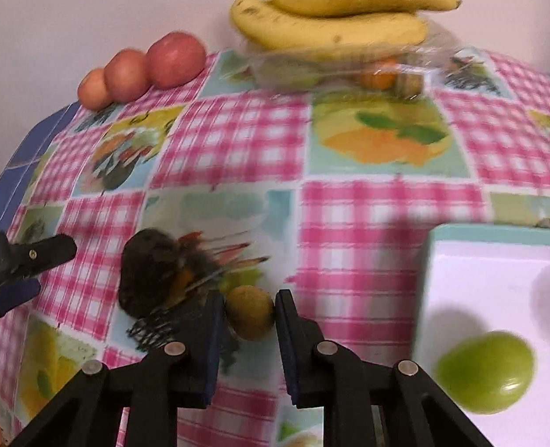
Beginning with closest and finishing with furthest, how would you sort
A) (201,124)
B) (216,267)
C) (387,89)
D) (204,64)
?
1. (216,267)
2. (387,89)
3. (201,124)
4. (204,64)

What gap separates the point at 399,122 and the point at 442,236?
0.108 m

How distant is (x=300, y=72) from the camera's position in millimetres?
191

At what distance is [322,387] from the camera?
0.068 m

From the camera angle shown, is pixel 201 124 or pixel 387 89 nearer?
pixel 387 89

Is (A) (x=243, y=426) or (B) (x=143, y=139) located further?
(B) (x=143, y=139)

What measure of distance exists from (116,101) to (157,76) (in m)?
0.092

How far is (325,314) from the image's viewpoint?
5.21 inches

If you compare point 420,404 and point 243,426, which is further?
point 243,426

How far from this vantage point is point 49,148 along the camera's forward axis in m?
0.312

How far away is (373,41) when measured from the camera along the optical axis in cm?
15.6

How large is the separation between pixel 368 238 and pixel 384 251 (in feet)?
0.040

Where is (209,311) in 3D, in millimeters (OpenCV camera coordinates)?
(-25, 35, 100)

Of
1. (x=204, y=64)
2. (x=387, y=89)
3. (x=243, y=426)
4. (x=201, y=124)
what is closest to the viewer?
(x=243, y=426)

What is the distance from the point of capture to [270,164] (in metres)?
0.181

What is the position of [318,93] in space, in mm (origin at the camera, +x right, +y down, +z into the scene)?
(40, -112, 215)

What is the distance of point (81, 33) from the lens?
279mm

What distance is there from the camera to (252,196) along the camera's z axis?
0.173m

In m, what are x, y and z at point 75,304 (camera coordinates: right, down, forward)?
(-0.157, 0.065, 0.165)

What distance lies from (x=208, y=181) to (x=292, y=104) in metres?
0.102

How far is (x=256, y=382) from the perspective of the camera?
0.396 feet

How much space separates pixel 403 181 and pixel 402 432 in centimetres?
13.8

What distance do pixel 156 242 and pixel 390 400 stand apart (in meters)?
0.141
